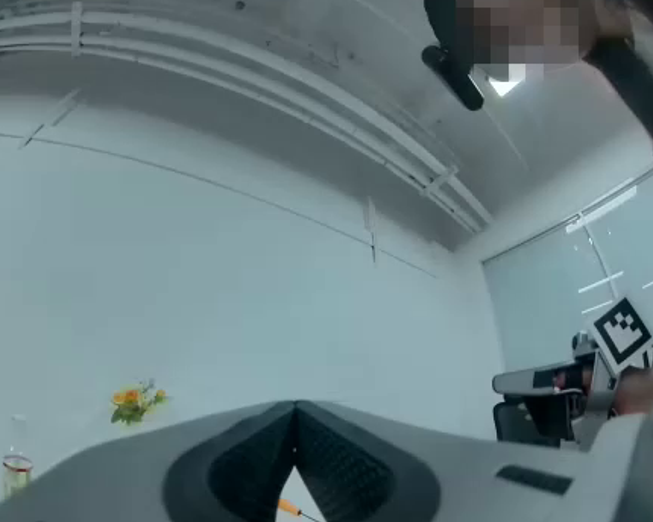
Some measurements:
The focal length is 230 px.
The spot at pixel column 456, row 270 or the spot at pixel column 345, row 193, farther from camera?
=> the spot at pixel column 456, row 270
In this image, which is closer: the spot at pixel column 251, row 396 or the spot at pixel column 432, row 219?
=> the spot at pixel column 251, row 396
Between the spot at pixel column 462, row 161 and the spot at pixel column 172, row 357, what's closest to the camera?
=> the spot at pixel column 172, row 357
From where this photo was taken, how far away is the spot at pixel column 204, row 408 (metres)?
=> 0.65m
